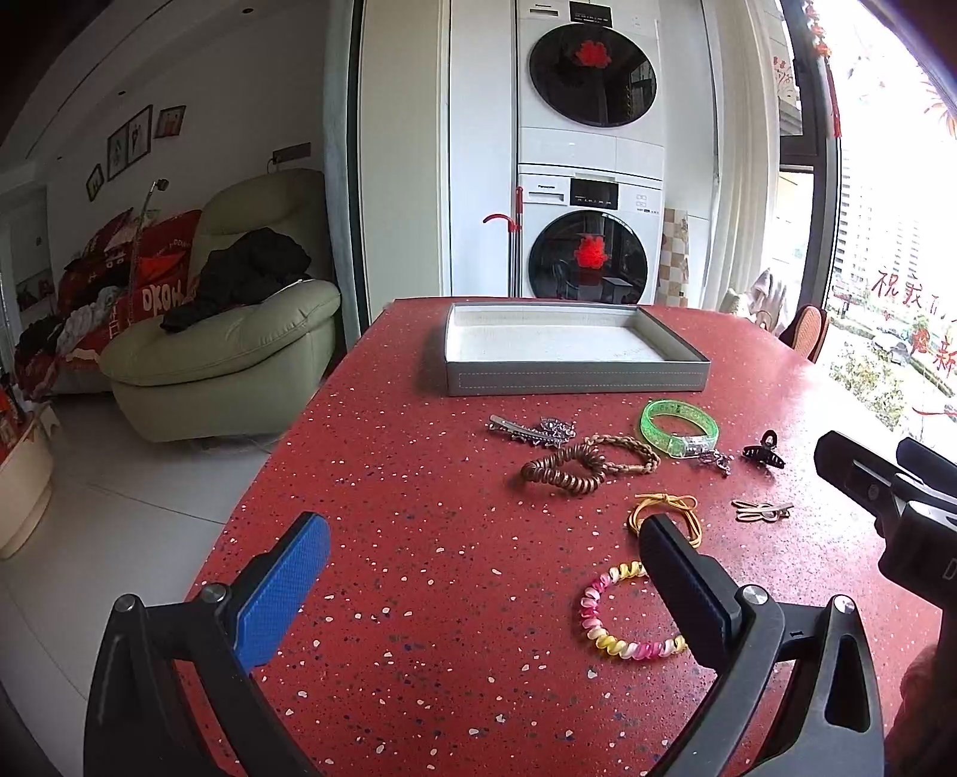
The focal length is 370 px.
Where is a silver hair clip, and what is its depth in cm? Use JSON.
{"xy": [527, 435], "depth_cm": 29.4}
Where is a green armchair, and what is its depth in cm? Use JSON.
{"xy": [228, 353], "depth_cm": 86.9}
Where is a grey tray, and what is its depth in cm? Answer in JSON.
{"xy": [575, 375], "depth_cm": 34.9}
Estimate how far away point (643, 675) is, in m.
0.13
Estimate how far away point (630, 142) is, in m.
1.06
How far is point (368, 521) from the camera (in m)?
0.23
